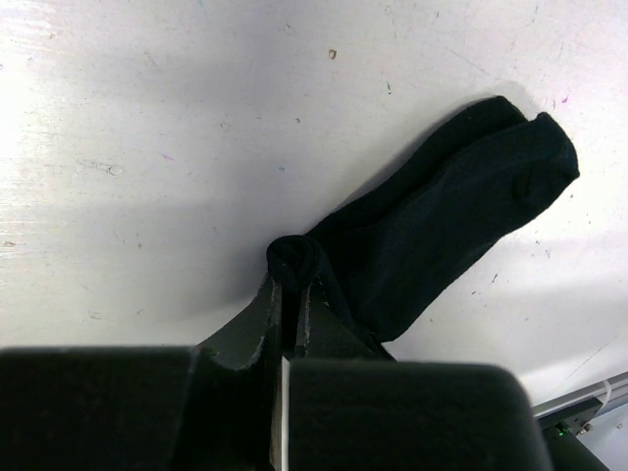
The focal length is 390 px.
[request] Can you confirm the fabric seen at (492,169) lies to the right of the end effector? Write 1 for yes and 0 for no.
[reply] 1
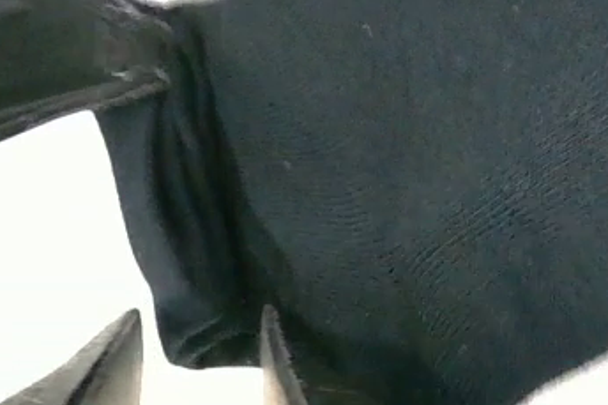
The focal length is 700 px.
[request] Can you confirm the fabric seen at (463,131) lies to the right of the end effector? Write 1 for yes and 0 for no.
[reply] 1
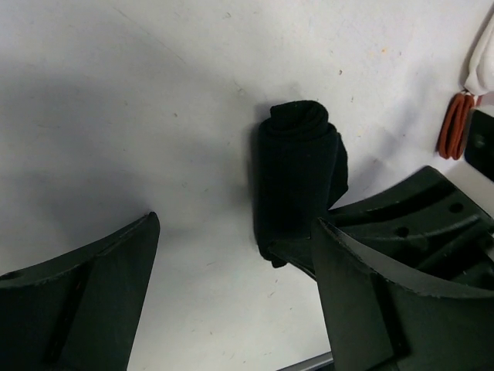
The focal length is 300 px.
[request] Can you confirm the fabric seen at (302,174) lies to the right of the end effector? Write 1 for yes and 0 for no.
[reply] 1
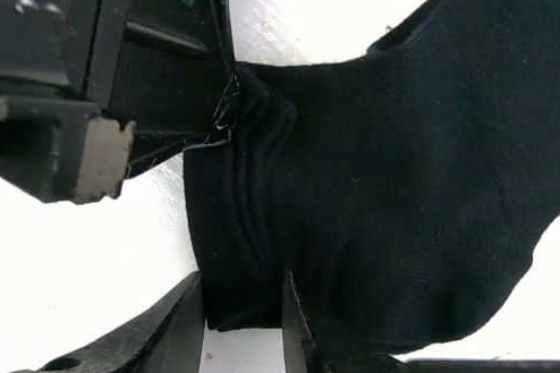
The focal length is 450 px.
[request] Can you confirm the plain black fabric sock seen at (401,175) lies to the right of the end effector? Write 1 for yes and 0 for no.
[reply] 1
